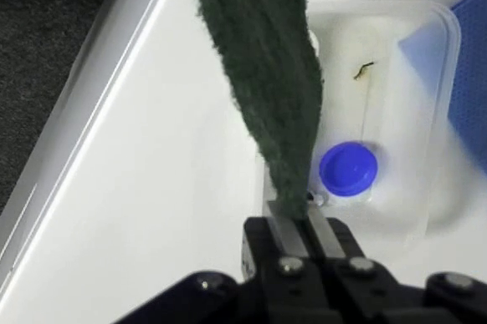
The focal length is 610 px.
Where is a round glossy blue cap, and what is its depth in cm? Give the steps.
Pixel: (348, 168)
Opposite edges: (348, 141), (348, 196)
Span in the image = 196 - 141 = 55 px
Physical span ~ 4.0 cm
Depth = focal length * physical span / span in the image = 610 * 4.0 / 55 = 44.4 cm
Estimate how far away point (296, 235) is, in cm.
15.2
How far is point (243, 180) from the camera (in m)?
0.432
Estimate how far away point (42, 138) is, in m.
1.298
